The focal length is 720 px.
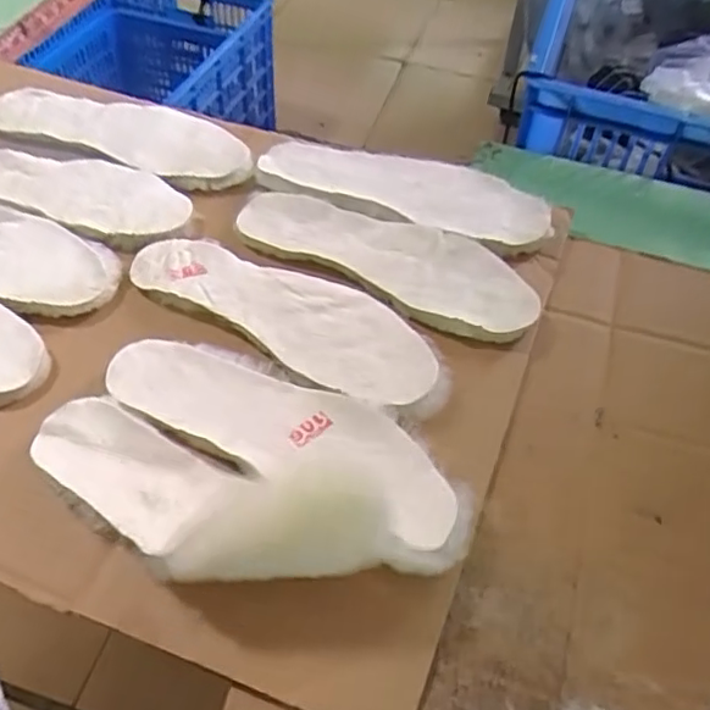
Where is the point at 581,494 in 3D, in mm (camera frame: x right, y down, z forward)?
(162, 100, 517)

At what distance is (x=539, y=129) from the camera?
80.9 centimetres

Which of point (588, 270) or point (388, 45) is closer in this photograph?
point (588, 270)

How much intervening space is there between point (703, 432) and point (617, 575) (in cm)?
14.1

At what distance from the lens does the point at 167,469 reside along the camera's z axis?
0.487m

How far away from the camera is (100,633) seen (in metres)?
1.103

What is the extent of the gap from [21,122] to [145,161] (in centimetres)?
14.6

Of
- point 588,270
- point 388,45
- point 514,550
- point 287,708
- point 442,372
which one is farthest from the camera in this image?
point 388,45

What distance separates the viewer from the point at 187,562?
428mm

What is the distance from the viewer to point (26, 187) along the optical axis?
67.4 cm

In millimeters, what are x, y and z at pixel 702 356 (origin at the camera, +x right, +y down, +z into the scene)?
(287, 2, 596)

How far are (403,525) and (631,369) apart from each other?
10.02 inches

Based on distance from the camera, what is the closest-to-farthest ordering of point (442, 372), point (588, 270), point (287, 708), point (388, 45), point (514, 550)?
point (287, 708), point (514, 550), point (442, 372), point (588, 270), point (388, 45)

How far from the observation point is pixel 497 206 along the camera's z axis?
66.7 centimetres

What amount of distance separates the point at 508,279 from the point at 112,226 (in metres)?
0.349

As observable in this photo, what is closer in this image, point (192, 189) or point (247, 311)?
point (247, 311)

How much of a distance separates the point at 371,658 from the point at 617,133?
619mm

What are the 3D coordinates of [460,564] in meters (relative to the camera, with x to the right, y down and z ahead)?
(0.066, 0.130, 0.449)

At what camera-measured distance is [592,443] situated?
548 millimetres

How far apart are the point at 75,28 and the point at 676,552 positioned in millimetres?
1899

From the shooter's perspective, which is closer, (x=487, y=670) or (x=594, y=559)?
(x=487, y=670)

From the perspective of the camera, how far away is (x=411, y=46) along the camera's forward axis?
2258 millimetres

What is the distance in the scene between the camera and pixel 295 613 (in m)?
0.445
